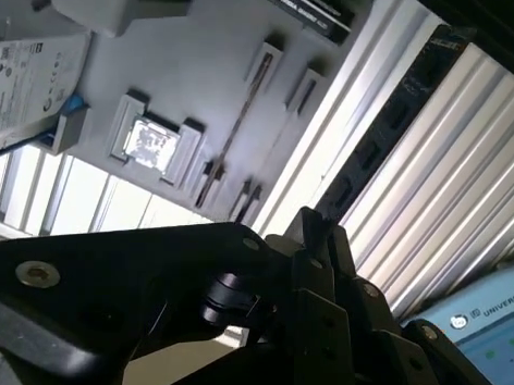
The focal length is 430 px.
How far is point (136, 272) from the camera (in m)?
0.083
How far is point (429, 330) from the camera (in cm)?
11.5
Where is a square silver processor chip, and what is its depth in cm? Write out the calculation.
Position in the image: (151, 143)
Endpoints: (128, 133), (172, 155)
Size in the image = √((172 − 128)² + (155 − 133)²) = 49 px
True size ≈ 3.7 cm
Distance from the camera = focal length × true size ÷ size in the image = 430 × 3.7 ÷ 49 = 32.5 cm
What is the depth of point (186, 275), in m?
0.093
